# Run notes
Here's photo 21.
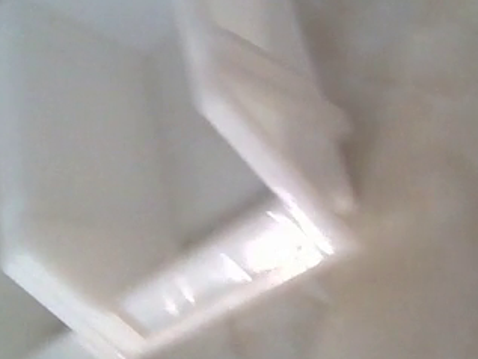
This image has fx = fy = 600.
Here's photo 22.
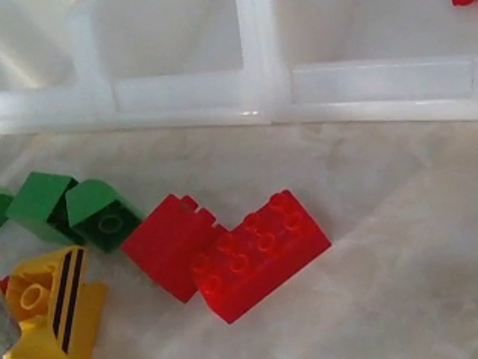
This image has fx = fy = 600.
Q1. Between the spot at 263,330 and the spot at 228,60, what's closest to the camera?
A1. spot at 263,330

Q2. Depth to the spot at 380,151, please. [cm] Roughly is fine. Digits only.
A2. 31

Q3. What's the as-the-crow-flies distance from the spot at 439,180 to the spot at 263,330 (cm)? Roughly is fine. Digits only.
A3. 11

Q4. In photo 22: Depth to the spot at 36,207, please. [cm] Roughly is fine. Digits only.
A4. 36

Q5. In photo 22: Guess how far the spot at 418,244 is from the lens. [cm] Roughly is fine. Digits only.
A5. 26

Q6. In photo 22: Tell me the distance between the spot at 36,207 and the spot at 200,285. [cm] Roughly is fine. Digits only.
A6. 13

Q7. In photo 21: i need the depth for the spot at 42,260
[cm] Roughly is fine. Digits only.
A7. 24

